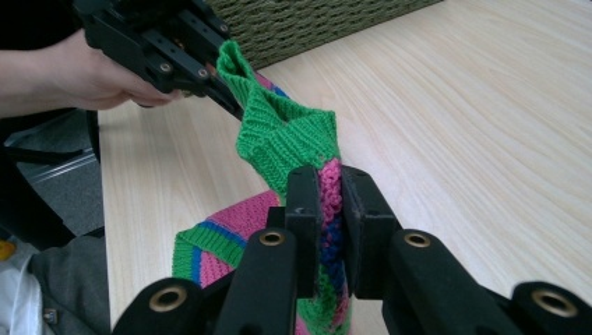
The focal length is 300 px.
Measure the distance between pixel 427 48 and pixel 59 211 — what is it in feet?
4.255

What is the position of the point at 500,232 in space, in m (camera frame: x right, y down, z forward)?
(0.153, 0.049, 0.225)

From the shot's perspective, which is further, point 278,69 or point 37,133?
point 37,133

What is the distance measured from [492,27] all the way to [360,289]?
16.25 inches

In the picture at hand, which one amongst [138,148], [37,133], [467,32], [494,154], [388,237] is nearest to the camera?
[388,237]

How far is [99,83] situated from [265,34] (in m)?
0.189

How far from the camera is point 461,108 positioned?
29.8cm

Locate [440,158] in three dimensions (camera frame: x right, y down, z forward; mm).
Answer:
(129, -8, 269)

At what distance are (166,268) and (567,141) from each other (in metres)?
0.356

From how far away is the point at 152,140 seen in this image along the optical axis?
33.6 centimetres

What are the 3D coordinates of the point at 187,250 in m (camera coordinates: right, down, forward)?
(-0.082, 0.063, 0.230)

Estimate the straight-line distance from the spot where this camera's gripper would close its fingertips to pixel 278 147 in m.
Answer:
0.021

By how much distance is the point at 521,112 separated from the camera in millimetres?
285

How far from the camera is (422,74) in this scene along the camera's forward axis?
33.3cm

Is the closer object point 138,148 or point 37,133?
point 138,148

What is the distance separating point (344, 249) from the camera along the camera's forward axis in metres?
0.091

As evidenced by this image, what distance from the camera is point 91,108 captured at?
264mm

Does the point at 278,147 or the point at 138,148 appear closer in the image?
the point at 278,147

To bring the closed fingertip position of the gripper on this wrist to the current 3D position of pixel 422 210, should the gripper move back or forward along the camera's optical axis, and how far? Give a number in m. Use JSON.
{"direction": "forward", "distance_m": 0.131}

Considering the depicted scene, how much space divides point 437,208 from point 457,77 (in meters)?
0.164

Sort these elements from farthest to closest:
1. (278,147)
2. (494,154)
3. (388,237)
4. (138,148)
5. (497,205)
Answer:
1. (138,148)
2. (494,154)
3. (497,205)
4. (278,147)
5. (388,237)

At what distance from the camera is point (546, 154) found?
25.6cm

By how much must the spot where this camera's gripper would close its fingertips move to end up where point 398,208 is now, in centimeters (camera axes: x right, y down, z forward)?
(7.5, 2.7, 13.5)

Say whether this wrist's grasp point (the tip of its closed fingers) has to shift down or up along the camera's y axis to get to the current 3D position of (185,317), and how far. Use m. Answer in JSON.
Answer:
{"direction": "down", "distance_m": 0.019}

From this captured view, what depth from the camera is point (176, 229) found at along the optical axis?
267 millimetres

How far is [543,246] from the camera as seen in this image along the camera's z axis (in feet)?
0.704

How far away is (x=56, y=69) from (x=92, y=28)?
74mm
